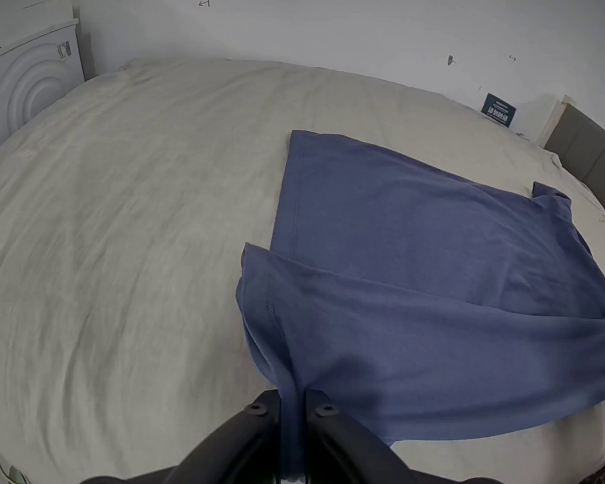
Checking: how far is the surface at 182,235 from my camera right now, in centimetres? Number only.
21
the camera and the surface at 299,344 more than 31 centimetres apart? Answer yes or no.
No
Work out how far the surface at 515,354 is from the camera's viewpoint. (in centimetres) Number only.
16
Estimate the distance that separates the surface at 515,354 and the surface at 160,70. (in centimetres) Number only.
108
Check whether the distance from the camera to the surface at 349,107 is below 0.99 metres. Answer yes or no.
Yes
